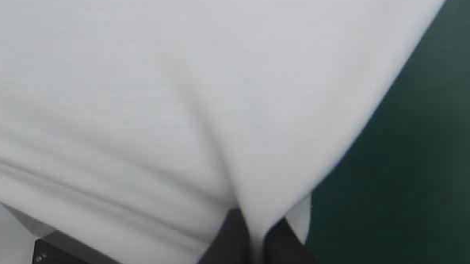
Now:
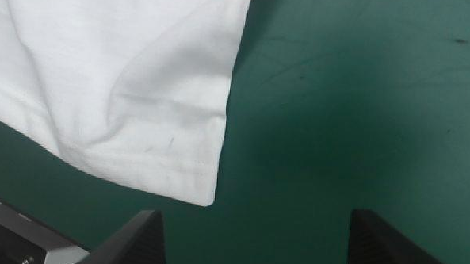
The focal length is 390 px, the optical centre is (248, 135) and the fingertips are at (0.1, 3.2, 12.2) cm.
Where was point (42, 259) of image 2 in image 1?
out of view
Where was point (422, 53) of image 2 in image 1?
[449, 55]
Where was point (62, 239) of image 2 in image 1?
[117, 261]
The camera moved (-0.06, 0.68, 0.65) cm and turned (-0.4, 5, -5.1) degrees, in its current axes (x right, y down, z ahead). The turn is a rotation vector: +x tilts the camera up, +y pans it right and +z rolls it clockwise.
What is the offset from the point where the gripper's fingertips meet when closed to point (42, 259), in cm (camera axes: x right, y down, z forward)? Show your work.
Match in image 1: out of view, so can't triangulate
Depth: about 24.6 cm
Right of the camera: about -12.8 cm
Down from the camera: about 7.7 cm
From the fingertips = (right, down, depth) - fingertips = (-12.8, 7.7, 24.6) - (0.1, 3.2, 12.2) = (-12.9, 4.5, 12.4) cm
Between the fingers? no
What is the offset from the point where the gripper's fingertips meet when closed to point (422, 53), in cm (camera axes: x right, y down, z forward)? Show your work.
Match in image 1: (449, 55)
Lens distortion: small
Without the rotation = (449, 55) rotated by (0.4, -5, 5.1) degrees = (414, 71)
Disparity in y = 71 - 53 = 18 px
Pixels from centre = 71 - 135 = -64 px
Depth = (focal length * move down - pixels from centre * move ahead) / disparity = (390 * 0.68 - (-64) * 0.65) / 18 = (265.2 - (-41.6)) / 18 = 306.8 / 18 = 17.0 cm
Right of the camera: about 7.5 cm
Down from the camera: about -3.5 cm
From the fingertips = (right, down, depth) - fingertips = (7.5, -3.5, 17.0) - (0.1, 3.2, 12.2) = (7.4, -6.7, 4.8) cm
Between the fingers? no
